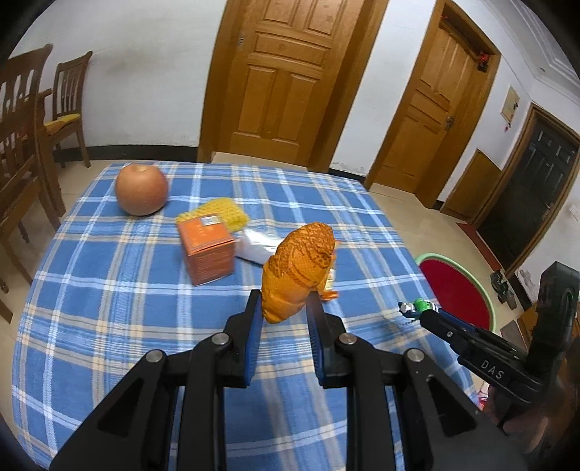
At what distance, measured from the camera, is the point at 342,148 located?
1529 mm

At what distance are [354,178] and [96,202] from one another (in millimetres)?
1760

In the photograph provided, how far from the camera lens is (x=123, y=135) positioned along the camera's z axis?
1.16 metres

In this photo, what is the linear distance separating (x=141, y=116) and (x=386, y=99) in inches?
68.12

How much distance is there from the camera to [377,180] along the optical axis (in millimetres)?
2016

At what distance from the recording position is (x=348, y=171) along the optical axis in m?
1.68

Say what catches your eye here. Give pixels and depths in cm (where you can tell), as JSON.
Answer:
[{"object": "apple", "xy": [141, 188], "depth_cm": 22.0}, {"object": "yellow net", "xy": [225, 212]}, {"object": "orange box", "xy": [208, 250], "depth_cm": 18.3}, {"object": "orange net", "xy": [299, 268]}]

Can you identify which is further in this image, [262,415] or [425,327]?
[425,327]

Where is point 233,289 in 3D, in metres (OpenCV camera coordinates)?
(-0.054, 0.049, 0.216)

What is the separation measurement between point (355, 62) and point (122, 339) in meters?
1.68

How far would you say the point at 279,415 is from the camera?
0.450 ft

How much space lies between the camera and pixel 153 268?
20.4 centimetres

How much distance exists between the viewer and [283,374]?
6.50 inches

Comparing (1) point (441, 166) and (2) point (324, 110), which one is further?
(1) point (441, 166)

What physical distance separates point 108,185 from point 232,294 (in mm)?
291

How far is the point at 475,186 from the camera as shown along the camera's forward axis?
1.86 meters

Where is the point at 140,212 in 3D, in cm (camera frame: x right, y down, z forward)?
(-18.6, -3.5, 23.7)

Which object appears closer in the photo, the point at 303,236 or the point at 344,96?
the point at 303,236
